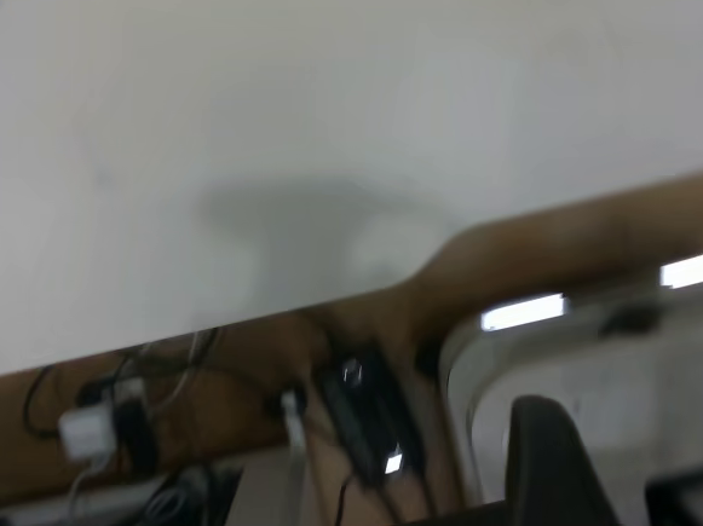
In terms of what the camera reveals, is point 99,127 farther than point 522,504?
Yes

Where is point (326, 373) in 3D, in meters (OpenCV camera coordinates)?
(-0.016, 0.069, 0.462)

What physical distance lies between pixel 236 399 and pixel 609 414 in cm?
23.3

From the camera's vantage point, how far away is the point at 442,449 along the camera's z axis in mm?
466

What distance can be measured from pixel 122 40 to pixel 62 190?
0.093 m

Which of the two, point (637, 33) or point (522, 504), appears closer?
point (522, 504)

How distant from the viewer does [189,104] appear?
17.03 inches

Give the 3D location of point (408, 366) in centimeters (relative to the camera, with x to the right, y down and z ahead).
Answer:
(3.6, 6.5, 46.2)

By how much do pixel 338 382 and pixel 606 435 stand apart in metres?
0.171

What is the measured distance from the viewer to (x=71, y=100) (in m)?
0.433

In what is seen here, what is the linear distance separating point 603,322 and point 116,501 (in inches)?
12.78

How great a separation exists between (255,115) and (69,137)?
107mm

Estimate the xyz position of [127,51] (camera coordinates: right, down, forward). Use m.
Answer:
(-0.126, -0.119, 0.429)

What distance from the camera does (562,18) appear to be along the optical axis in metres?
0.425

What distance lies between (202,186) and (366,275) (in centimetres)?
10.9

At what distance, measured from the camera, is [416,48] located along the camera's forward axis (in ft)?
1.402

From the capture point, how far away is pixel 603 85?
1.409ft

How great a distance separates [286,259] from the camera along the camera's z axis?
444 millimetres

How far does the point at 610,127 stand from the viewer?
43.3cm

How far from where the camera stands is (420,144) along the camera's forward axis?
0.435 metres
